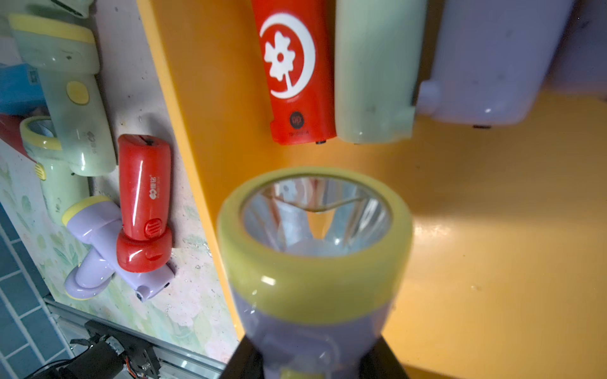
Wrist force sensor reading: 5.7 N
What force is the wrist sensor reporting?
5.7 N
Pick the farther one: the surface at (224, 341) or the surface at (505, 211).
The surface at (224, 341).
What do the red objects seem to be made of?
They seem to be made of shiny, hard plastic.
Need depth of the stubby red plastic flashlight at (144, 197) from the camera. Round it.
~19 cm.
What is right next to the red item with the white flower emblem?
A pale green flashlight is right next to it.
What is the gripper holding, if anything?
A lavender flashlight with a yellow rim
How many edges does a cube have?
12 edges
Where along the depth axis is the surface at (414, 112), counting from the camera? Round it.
~9 cm.
